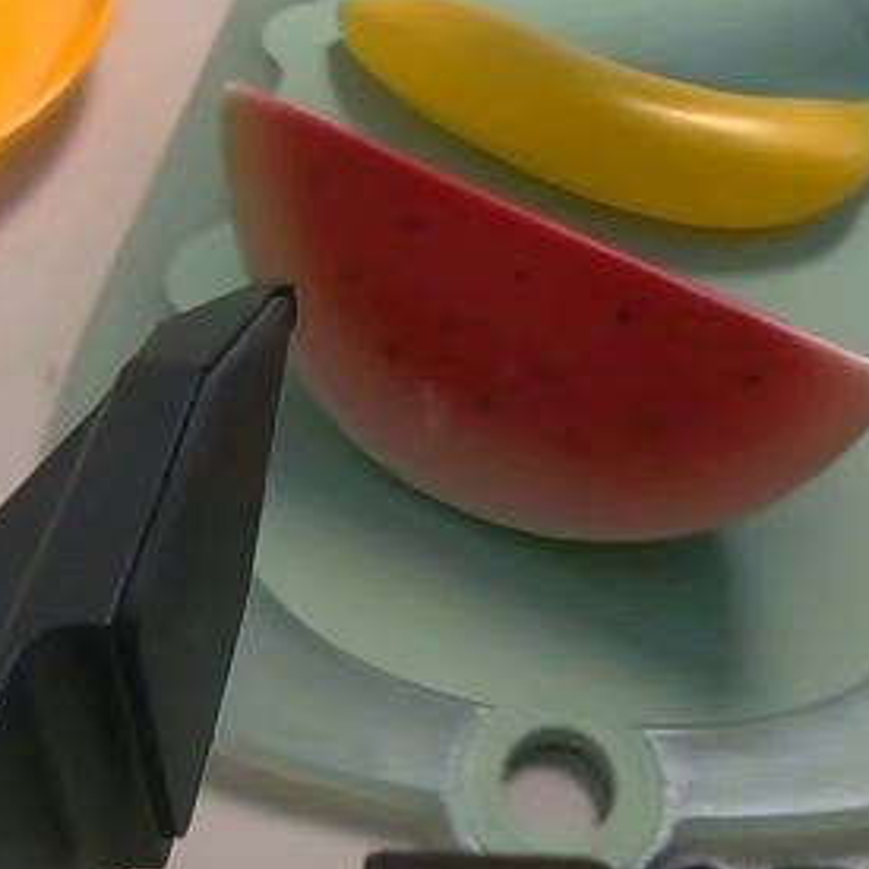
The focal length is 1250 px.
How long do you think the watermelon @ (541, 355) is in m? 0.112
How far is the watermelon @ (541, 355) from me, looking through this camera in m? 0.221
